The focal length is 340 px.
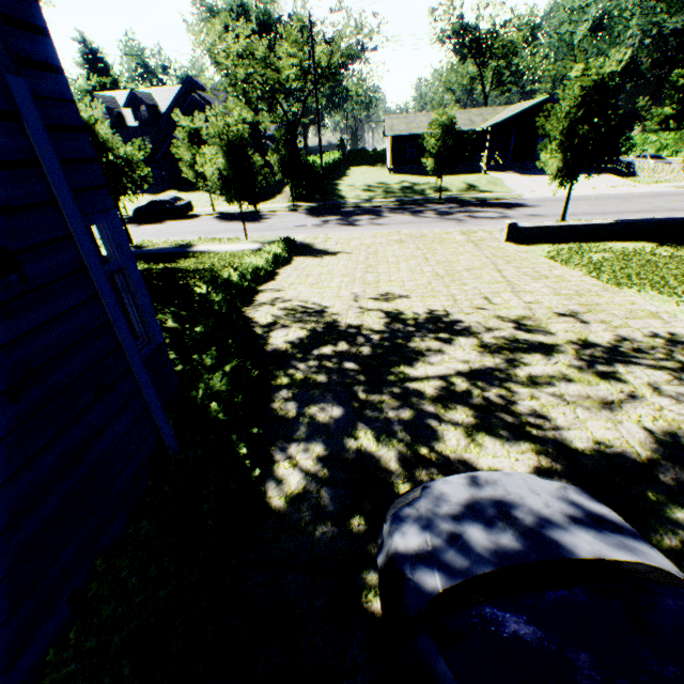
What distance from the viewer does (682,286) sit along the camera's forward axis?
29.9 ft

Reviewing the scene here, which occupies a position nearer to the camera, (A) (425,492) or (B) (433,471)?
(A) (425,492)

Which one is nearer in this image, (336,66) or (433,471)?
(433,471)

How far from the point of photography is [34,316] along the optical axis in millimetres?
2209

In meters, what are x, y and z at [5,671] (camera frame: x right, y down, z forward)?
(-1.98, 1.94, 2.01)

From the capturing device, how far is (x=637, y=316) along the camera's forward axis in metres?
7.20

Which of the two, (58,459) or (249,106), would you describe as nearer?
(58,459)

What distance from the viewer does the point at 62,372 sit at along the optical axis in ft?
7.88

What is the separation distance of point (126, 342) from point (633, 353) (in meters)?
7.70

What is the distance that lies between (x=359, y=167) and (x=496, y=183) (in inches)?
1274

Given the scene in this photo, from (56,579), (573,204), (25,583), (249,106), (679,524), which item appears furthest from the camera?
(249,106)

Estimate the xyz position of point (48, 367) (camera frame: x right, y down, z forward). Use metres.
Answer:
(-1.97, 0.17, 2.30)

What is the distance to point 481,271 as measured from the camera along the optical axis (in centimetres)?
1118

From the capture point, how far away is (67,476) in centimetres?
243

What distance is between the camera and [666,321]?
6973mm

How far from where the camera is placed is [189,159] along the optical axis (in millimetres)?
27266

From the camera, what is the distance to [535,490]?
2818 mm

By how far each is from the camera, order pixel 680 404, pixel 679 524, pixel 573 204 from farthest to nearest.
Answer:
1. pixel 573 204
2. pixel 680 404
3. pixel 679 524

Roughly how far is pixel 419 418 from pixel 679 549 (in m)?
2.84

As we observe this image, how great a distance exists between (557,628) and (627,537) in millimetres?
1026

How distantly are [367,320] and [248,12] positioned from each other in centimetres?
8412

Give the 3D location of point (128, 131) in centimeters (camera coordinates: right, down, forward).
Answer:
(-2661, -2621, 4269)

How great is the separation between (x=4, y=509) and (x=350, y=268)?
452 inches
